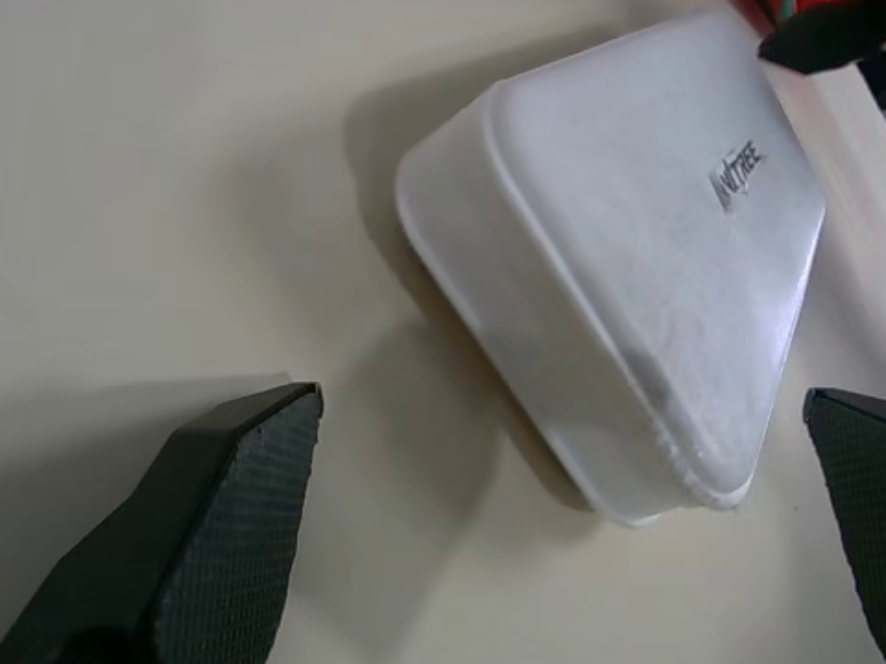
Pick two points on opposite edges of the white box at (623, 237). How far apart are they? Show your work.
True size ≈ 8.2 cm
Opposite edges: (551, 65), (736, 503)
Apparent size = √((736 - 551)² + (503 - 65)²) = 475 px
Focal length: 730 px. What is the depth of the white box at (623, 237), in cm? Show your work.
Depth = focal length × true size / apparent size = 730 × 8.2 / 475 = 12.6 cm
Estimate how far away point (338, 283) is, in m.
0.116
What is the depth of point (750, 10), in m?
0.408
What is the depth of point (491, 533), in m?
0.122
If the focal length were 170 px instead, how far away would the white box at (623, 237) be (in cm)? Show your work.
Depth = focal length × true size / apparent size = 170 × 8.2 / 475 = 2.9 cm
